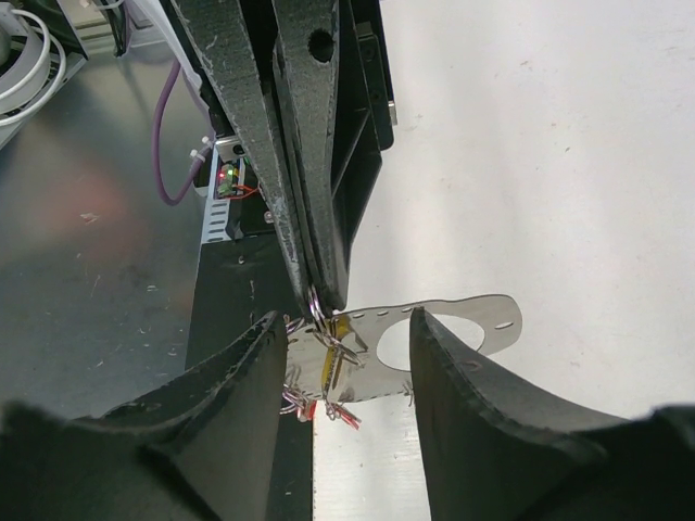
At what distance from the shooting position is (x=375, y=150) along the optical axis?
0.193 metres

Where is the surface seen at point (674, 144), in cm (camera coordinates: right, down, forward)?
(33.1, -11.7, 46.7)

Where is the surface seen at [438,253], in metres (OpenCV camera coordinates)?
(0.089, -0.007, 0.460)

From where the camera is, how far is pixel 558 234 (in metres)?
0.446

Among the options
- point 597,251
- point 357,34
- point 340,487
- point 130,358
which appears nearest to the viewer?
point 357,34

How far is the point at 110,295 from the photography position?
19.95 inches

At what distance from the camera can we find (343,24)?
159 millimetres

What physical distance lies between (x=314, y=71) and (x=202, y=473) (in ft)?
0.385

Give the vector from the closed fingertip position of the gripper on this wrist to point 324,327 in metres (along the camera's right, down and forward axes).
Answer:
(-0.008, 0.004, 0.012)

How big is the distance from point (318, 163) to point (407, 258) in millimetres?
326

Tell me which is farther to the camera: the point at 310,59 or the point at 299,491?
the point at 299,491

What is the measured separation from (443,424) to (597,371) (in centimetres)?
35.3

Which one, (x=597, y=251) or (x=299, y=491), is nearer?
(x=299, y=491)

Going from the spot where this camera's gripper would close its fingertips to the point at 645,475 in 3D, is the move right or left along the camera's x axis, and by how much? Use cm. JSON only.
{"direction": "right", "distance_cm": 2.3}

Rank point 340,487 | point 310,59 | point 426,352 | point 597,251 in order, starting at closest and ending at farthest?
point 426,352 → point 310,59 → point 340,487 → point 597,251

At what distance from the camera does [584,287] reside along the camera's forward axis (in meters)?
0.419

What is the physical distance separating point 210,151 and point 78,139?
0.651 feet

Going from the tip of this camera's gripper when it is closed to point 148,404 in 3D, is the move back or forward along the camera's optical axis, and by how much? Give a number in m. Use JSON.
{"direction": "back", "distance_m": 0.071}

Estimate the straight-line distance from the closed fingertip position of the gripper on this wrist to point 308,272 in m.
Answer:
0.019

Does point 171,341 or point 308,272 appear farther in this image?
point 171,341

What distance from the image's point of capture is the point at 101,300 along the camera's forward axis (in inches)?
19.95

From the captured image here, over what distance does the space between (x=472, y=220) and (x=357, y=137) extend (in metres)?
0.319

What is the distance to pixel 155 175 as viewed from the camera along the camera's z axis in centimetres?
56.0

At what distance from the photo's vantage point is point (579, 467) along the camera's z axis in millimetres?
44

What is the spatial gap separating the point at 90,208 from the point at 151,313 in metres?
0.178

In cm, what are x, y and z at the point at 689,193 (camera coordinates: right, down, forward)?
(32.6, -6.4, 44.1)

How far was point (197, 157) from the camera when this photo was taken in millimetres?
570
